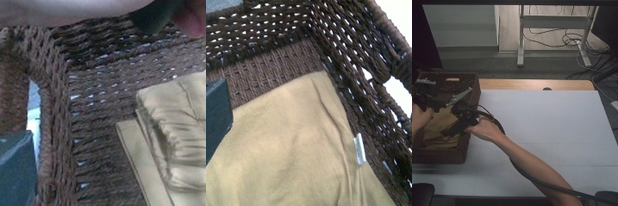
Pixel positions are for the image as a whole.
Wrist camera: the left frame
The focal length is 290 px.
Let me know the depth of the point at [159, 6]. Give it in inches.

5.5 inches.

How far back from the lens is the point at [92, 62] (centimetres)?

32.9 centimetres.

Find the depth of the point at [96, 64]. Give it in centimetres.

33.0 centimetres.

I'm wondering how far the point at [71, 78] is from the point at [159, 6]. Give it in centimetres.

19.6 centimetres.

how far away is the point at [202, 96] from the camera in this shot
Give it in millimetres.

231 millimetres.

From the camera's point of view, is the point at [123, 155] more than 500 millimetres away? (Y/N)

N.

